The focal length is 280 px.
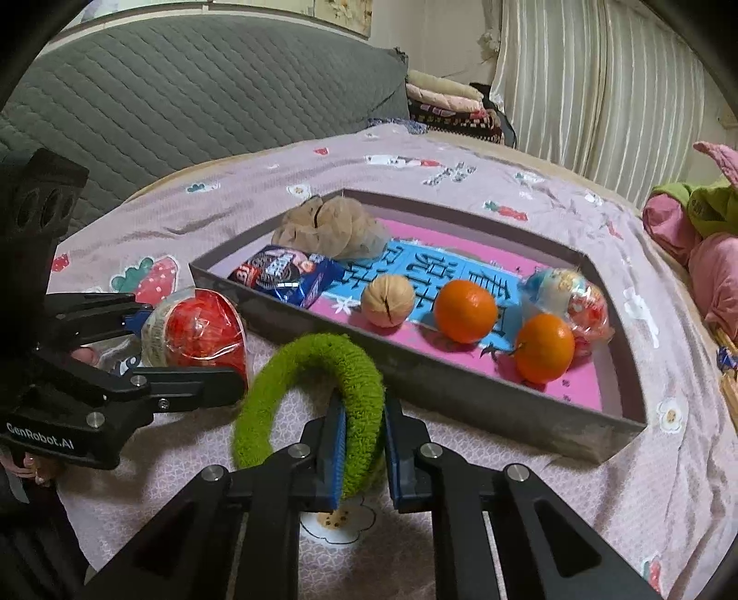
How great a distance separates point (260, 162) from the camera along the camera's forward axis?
537mm

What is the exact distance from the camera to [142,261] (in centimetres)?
23.2

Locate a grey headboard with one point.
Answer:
[184, 93]

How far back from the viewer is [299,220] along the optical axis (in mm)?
227

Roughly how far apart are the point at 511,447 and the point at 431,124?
2.004 m

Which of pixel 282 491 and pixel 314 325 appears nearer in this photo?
pixel 282 491

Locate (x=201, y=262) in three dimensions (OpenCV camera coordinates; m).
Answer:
(-0.123, -0.045, 0.183)

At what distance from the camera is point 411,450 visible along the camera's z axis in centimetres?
8.1

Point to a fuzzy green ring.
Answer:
(313,397)

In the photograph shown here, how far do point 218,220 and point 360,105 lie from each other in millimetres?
1178

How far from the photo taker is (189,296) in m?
0.121

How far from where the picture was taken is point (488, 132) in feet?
4.690

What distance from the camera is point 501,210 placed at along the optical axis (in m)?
0.386

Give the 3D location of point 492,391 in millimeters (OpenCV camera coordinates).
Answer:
(54, 29, 111)

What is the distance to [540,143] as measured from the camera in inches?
71.88

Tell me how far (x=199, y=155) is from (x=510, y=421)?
0.855 metres

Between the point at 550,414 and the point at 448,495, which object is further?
the point at 550,414

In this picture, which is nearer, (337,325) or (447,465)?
(447,465)

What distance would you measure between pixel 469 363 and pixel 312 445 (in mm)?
105
